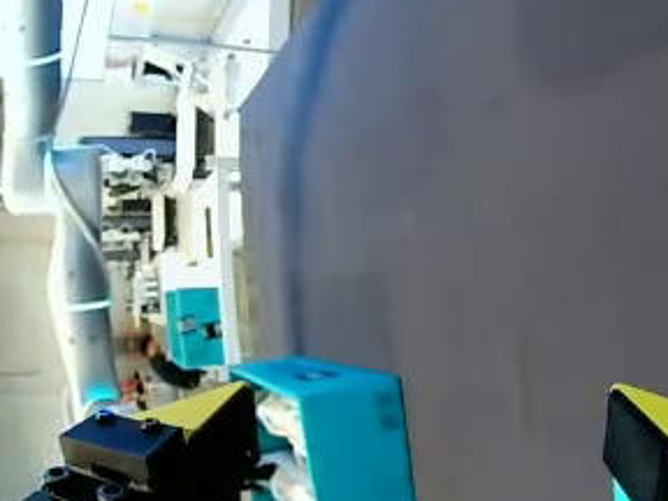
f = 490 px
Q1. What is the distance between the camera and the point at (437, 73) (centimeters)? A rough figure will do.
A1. I'd estimate 52 centimeters.

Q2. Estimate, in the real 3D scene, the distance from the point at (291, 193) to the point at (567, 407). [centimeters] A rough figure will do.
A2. roughly 67 centimeters

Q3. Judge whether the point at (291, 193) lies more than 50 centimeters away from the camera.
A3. Yes

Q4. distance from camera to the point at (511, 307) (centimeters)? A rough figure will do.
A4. I'd say 43 centimeters.

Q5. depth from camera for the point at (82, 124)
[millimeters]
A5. About 4542 millimeters.

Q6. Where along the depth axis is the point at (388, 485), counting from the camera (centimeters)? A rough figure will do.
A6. Roughly 58 centimeters.

